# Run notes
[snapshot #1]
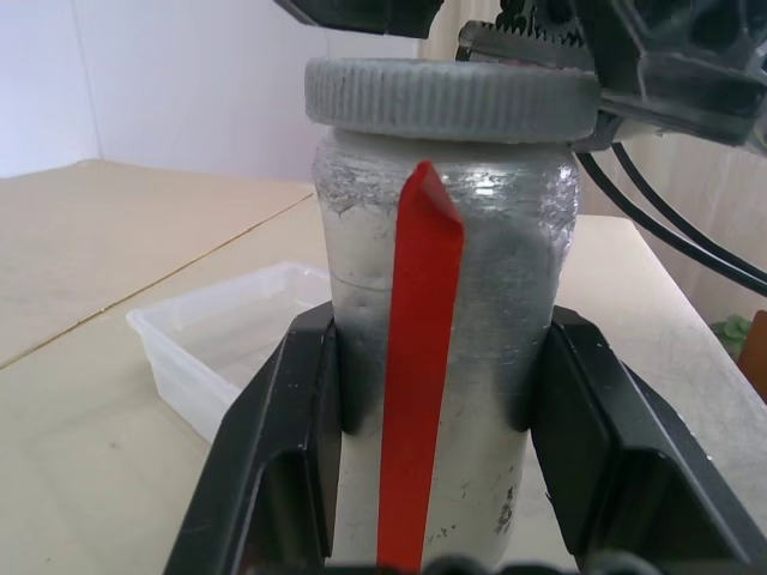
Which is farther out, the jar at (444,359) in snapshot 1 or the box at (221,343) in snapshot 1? the box
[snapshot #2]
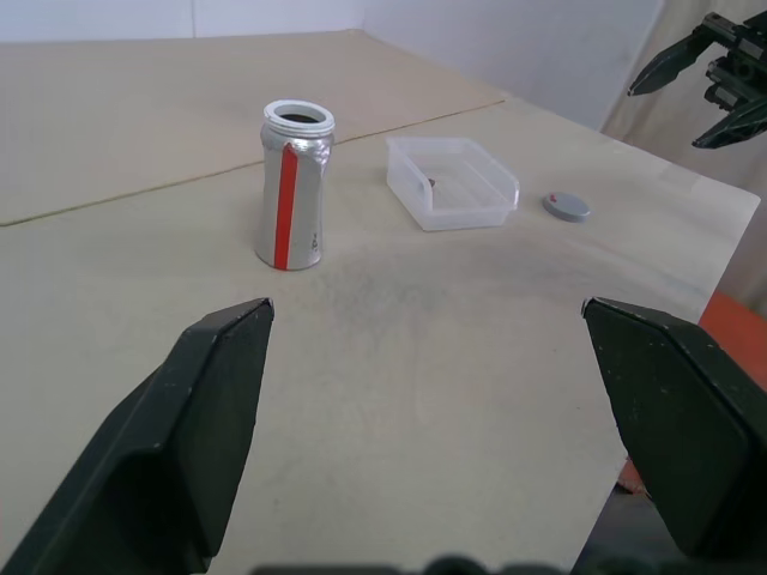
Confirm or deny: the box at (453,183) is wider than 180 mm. no
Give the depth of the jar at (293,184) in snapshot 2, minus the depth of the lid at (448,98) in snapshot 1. 242 mm
